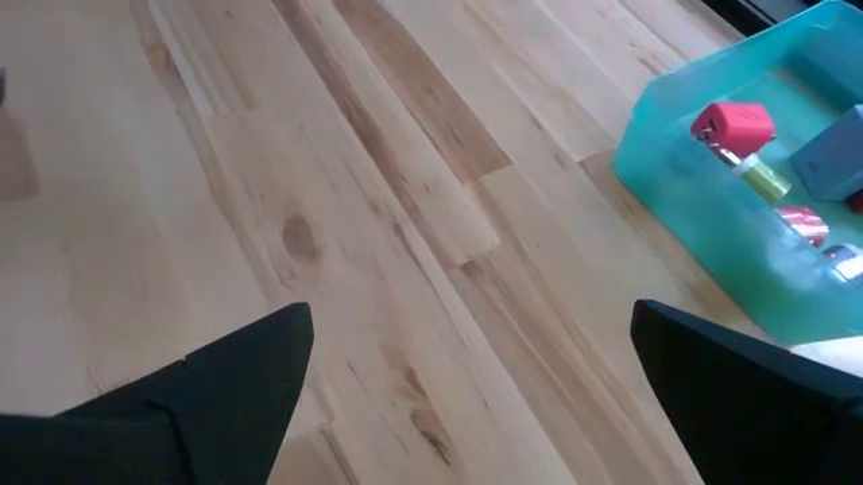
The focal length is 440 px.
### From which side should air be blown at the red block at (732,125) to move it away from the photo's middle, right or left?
left

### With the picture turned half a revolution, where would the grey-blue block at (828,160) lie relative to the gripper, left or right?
left

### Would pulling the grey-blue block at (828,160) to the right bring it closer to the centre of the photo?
no

